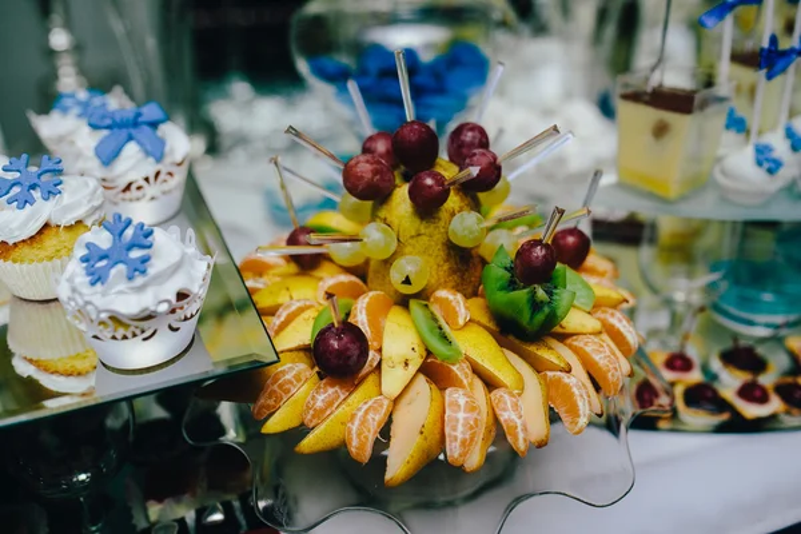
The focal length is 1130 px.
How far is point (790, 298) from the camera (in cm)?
85.0
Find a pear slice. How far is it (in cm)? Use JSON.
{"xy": [415, 430], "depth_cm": 60.5}
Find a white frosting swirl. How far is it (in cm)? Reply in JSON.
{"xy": [142, 289], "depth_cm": 59.6}
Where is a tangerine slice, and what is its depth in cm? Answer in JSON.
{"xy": [461, 425], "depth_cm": 59.8}
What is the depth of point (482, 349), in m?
0.637
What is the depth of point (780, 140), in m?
0.798
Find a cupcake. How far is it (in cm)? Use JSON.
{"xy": [135, 291], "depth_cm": 59.5}
